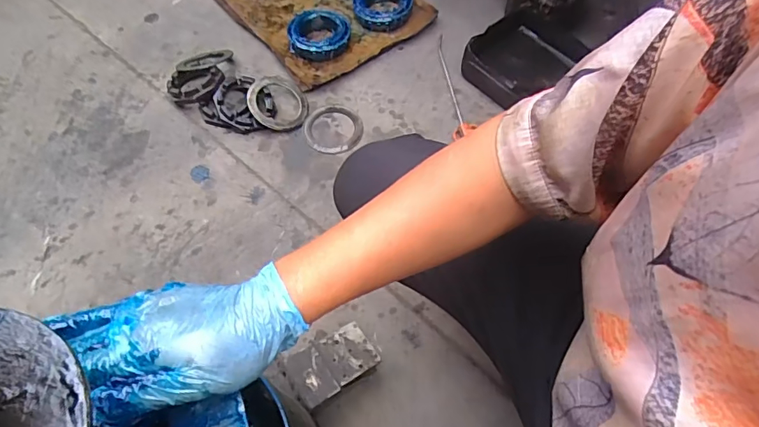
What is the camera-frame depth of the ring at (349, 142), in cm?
100.7
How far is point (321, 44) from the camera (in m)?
1.065
